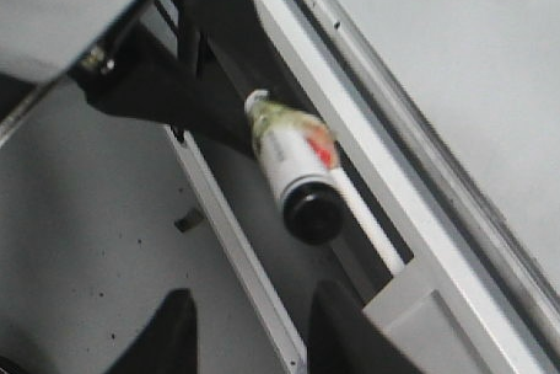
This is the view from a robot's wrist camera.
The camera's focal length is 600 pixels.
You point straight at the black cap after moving 1.2 cm right and 1.4 cm up.
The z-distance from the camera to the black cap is 13.5 cm.
